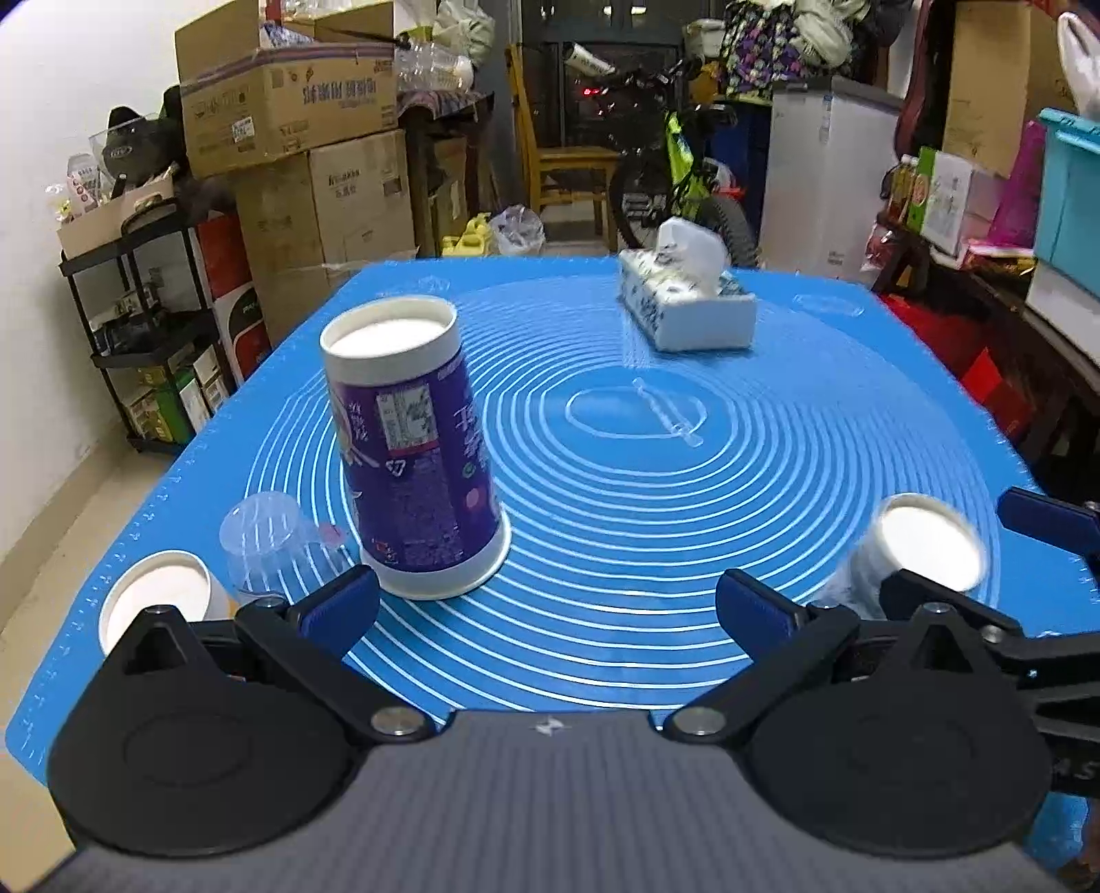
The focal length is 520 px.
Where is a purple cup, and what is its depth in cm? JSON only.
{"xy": [413, 454], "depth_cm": 19.1}
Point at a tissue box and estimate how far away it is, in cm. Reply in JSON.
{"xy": [685, 303], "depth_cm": 39.2}
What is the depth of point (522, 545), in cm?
26.1
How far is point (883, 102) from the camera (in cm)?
96.0
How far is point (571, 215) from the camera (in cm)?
246.6
